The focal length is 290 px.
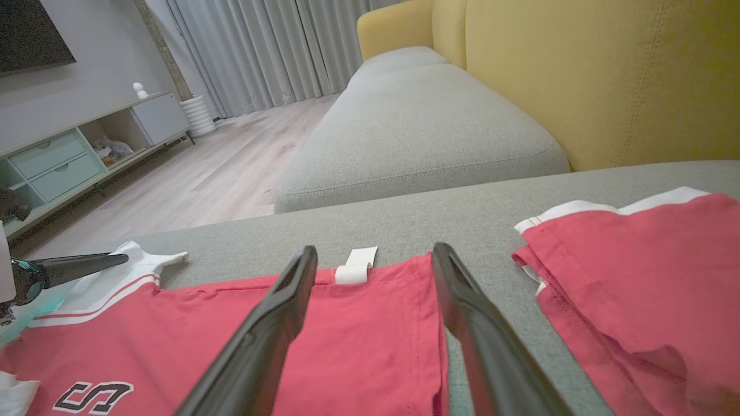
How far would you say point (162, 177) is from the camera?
2045 millimetres

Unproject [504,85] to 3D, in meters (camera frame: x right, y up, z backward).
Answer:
(0.387, 0.421, -0.812)

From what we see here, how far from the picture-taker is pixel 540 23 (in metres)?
0.56

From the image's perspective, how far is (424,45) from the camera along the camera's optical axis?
90.59 inches

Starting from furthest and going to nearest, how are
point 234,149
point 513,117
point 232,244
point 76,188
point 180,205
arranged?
1. point 234,149
2. point 76,188
3. point 180,205
4. point 513,117
5. point 232,244

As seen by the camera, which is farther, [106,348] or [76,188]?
[76,188]

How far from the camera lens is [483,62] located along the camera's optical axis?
3.306 feet

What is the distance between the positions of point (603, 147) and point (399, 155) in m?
0.32

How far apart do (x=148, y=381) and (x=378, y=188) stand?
0.40 m

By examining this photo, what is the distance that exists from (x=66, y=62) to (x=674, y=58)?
123.82 inches

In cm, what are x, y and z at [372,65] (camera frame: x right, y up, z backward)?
(1.4, 103.9, -177.5)

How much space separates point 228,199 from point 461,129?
1284 millimetres

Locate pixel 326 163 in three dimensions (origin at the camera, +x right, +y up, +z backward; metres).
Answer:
(-0.086, 0.134, -0.563)

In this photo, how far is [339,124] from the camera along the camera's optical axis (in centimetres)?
73.9

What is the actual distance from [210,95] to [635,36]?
163.69 inches

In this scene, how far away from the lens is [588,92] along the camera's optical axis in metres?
0.44

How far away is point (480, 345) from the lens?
69 mm

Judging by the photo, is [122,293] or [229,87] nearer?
[122,293]

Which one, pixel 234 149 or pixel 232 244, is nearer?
pixel 232 244

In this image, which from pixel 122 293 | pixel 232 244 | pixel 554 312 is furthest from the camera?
pixel 232 244

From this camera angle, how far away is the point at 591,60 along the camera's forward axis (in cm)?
41.9

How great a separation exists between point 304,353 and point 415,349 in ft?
0.24

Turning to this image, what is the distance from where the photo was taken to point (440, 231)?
0.27 meters
